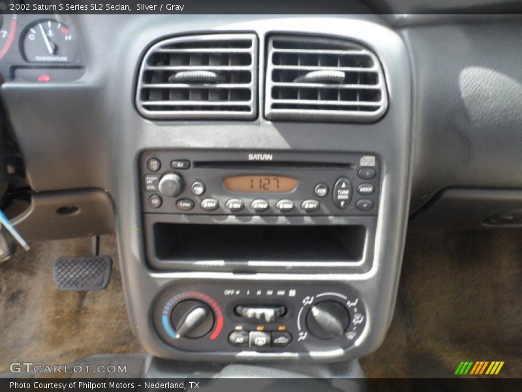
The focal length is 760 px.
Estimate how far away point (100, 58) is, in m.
0.629
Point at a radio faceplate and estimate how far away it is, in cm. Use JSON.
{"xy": [259, 183], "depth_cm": 61.8}
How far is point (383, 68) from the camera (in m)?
0.611
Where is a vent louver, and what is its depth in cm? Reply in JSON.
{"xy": [199, 78], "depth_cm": 59.4}
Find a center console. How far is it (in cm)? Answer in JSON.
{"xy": [263, 188], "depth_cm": 61.8}
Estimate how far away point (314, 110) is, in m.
0.600
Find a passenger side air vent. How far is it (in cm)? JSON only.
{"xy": [323, 81], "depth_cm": 59.7}
